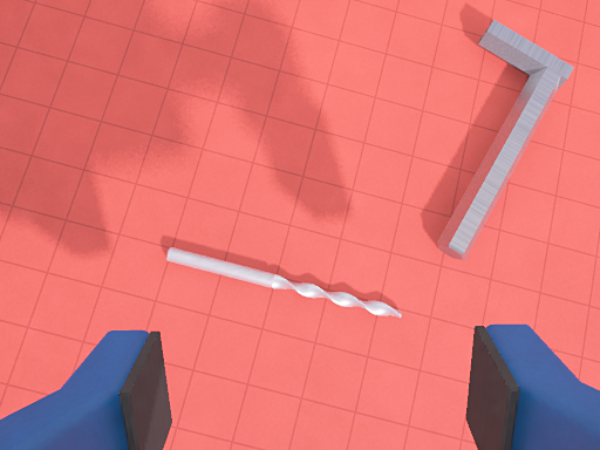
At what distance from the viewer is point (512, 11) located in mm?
175

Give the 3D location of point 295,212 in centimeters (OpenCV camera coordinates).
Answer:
(-0.1, -0.4, 15.6)

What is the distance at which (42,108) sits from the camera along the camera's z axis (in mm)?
156

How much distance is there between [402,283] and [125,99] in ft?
0.31

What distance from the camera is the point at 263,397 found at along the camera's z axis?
0.478 ft

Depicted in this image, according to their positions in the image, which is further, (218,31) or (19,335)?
(218,31)

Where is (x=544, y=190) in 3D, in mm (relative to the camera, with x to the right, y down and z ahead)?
(73, -10, 164)

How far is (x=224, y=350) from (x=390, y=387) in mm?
46

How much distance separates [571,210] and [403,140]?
5.4 cm

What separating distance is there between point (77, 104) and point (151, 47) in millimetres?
27

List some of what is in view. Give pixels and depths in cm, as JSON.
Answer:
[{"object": "hex key", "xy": [508, 136], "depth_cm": 15.8}]

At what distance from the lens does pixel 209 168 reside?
0.513ft

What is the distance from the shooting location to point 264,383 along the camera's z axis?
0.15 metres

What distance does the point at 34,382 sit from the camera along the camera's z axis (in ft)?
0.46

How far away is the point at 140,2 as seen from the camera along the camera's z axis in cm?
16.4

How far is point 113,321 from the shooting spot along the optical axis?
146 millimetres
